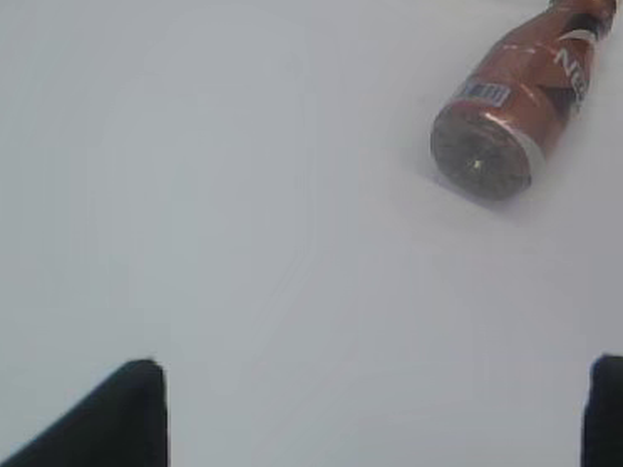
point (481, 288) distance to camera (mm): 390
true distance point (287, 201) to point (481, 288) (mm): 107
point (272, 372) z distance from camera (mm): 367
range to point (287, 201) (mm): 420
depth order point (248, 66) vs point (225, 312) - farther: point (248, 66)
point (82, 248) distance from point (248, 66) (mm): 146
